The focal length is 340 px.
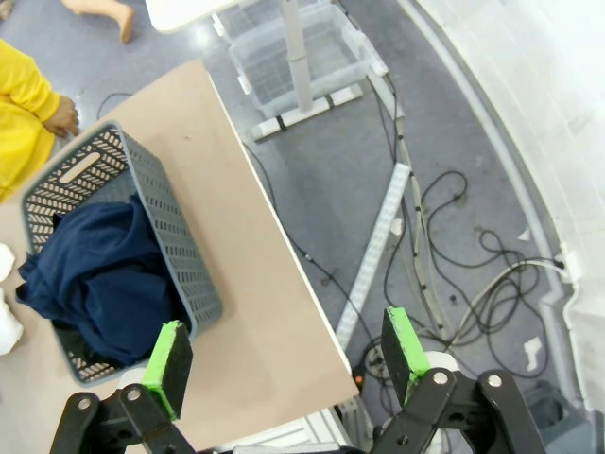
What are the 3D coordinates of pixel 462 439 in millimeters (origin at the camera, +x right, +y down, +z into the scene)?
(696, 877, 1195)

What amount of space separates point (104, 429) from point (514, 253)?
1.526 meters

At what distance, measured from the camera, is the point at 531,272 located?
4.099 ft

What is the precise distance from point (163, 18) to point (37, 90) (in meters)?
0.391

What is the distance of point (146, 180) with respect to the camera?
15.94 inches

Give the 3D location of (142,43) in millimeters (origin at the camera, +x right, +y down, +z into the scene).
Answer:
(-876, -1061, 1541)

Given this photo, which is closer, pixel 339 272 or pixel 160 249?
pixel 160 249

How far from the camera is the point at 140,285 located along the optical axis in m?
0.328

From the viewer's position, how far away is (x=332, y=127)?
1.394 m

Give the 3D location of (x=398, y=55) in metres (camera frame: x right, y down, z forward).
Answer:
(0.441, -0.827, 1.385)

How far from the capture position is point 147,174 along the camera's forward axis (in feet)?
1.374

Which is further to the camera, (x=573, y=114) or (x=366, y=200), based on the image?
(x=366, y=200)

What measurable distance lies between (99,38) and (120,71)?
394 millimetres

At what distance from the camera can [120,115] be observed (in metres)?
0.526

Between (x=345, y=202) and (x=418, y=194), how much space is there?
29.9cm

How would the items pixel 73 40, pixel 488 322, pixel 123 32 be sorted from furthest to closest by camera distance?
pixel 73 40 > pixel 123 32 > pixel 488 322

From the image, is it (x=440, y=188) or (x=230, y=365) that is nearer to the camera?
(x=230, y=365)

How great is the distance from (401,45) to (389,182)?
26.53 inches

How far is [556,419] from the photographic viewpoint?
112.8 centimetres

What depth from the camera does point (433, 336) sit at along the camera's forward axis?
1281 millimetres

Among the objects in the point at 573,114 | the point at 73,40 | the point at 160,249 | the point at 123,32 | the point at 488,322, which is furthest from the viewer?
the point at 73,40

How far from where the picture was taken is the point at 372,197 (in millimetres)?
1355

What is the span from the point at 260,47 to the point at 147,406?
1591 millimetres
